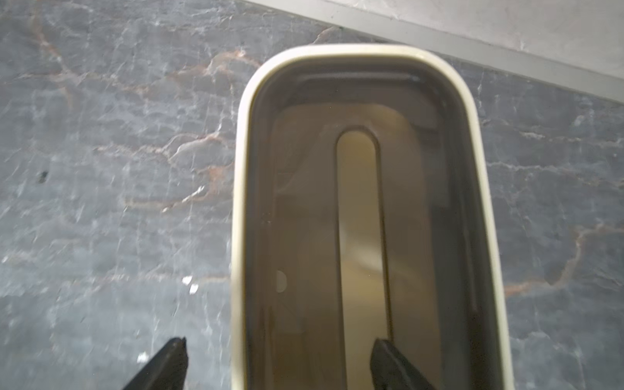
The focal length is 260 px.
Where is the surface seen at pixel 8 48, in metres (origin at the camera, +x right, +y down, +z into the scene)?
(-0.239, -0.108, 0.181)

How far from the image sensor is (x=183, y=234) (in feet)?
0.572

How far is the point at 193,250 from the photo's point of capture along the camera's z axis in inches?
6.82

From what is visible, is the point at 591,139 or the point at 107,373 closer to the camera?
the point at 107,373

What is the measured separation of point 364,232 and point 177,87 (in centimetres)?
17.2

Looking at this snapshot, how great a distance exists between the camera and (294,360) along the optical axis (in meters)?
0.109

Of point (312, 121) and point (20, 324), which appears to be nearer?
point (312, 121)

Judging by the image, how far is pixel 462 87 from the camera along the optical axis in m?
0.137

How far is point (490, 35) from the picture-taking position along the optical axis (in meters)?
0.237

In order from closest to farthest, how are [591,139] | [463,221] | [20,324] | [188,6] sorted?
[463,221], [20,324], [188,6], [591,139]

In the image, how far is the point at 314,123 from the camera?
128mm

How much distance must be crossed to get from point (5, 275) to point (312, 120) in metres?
0.229

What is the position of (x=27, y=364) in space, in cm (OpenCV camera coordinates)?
(-18.7, 10.4, 14.7)

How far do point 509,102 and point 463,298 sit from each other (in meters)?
0.173

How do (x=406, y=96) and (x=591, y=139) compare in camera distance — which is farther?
(x=591, y=139)

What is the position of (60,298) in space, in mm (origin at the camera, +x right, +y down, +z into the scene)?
(-171, 66, 156)

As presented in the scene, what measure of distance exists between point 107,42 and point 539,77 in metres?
0.346

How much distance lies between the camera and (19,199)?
16.4cm

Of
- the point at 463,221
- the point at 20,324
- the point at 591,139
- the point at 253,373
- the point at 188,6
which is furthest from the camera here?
the point at 591,139

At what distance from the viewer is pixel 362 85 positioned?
5.23 inches

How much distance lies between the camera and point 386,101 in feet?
0.438

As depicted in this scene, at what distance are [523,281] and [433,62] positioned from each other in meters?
0.160

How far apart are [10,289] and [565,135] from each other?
1.367 feet
